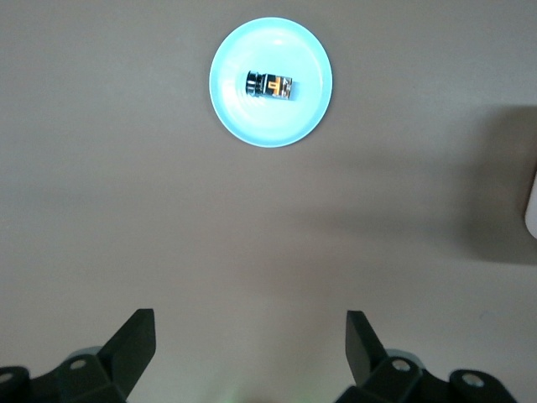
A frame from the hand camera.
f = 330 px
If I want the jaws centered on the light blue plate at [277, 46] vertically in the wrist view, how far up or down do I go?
Up 10.6 inches.

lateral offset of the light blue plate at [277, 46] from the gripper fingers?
Right 0.7 inches.

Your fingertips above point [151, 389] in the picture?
Yes.

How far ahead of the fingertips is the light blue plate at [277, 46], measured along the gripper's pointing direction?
Roughly 13.6 inches.

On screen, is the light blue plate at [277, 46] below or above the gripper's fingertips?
Above.

